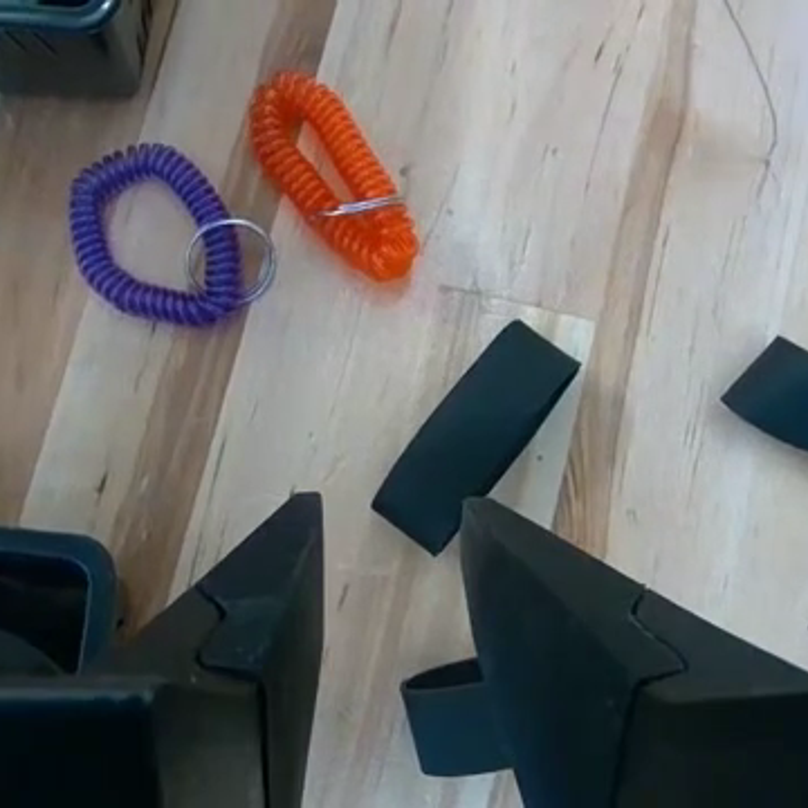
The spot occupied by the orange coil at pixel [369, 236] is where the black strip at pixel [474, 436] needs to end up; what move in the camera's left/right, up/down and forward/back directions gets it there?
1.0 in left; 1.9 in up; 0.3 in forward.

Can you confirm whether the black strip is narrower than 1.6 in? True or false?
True.

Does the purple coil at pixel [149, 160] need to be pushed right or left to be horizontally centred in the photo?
Right.

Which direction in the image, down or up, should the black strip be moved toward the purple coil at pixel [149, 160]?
Up.

